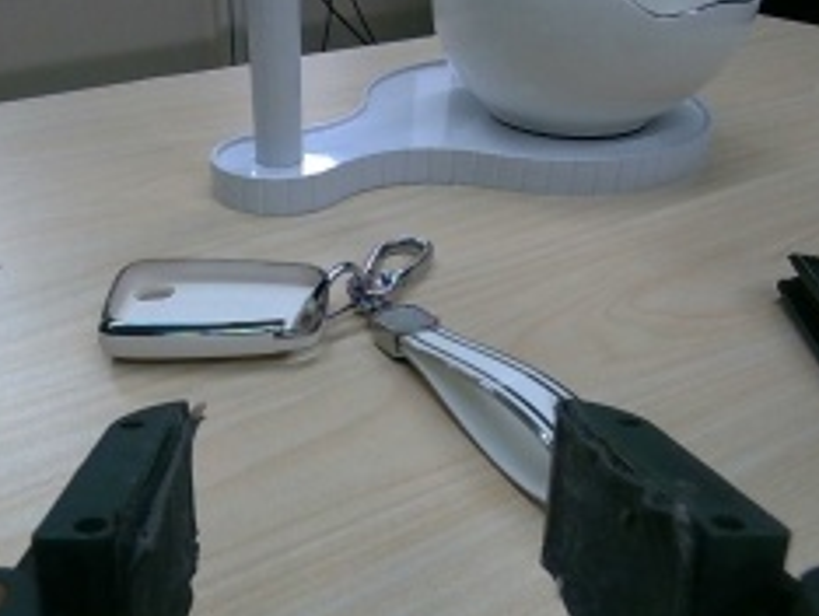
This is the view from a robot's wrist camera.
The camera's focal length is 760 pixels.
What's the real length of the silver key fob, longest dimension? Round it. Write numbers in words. seven centimetres
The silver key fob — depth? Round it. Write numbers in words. twenty-three centimetres
